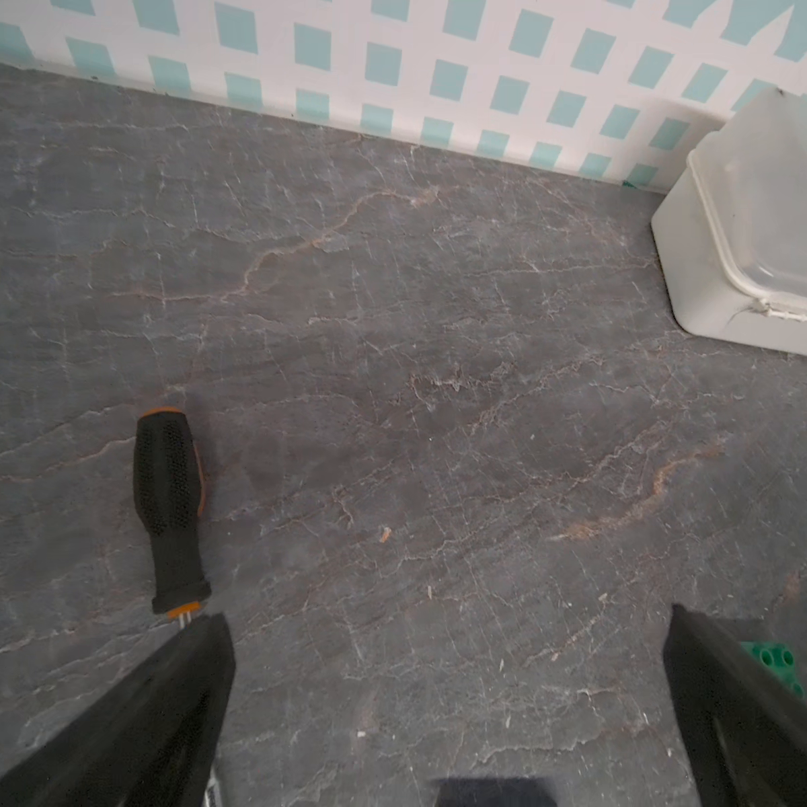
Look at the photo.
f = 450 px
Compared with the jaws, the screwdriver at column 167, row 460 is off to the left.
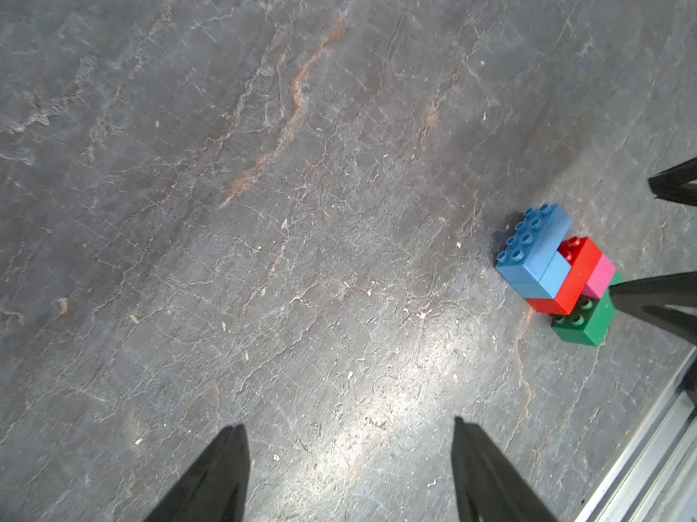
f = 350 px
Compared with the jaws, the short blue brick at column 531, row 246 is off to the right.
